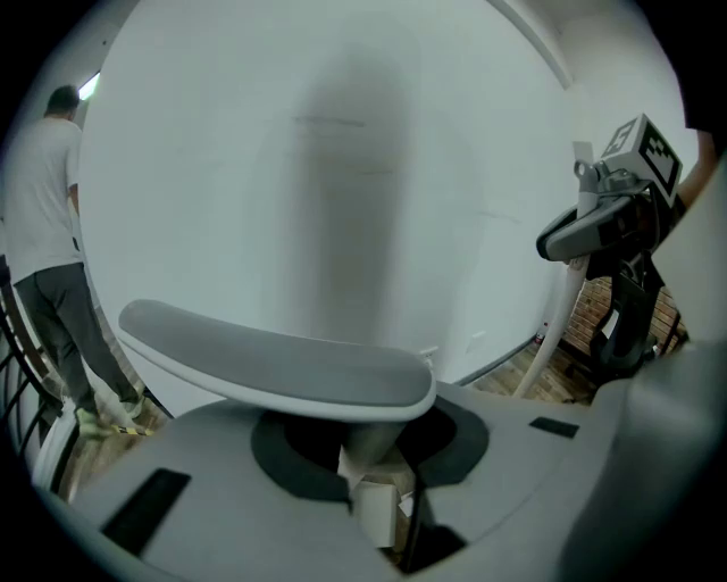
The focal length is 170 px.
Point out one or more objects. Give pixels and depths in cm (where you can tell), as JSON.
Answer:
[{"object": "flat grey handle", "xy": [273, 362]}, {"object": "white wall", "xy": [341, 171], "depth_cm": 28.9}, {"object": "white shirt", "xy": [44, 216]}]

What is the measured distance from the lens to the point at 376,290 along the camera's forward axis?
1.363ft

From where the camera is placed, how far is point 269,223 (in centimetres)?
28.7

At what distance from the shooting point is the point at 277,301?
350 mm

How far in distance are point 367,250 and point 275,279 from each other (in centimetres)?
20.4

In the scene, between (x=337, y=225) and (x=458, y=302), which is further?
(x=458, y=302)

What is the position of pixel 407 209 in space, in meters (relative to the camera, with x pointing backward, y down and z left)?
(-0.359, -0.180, -0.096)

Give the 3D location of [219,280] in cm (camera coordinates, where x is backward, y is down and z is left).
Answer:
(-29.1, -1.9, 29.7)

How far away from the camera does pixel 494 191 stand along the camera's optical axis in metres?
0.412

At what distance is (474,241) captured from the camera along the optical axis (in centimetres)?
45.7

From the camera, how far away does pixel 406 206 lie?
0.355 metres

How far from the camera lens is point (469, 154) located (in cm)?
34.4

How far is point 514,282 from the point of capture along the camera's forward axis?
0.624 m

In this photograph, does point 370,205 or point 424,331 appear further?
point 424,331

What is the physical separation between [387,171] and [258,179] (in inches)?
9.95

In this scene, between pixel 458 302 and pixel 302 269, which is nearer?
pixel 302 269

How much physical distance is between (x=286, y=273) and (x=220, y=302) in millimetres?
165

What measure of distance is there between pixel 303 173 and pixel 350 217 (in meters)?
0.123
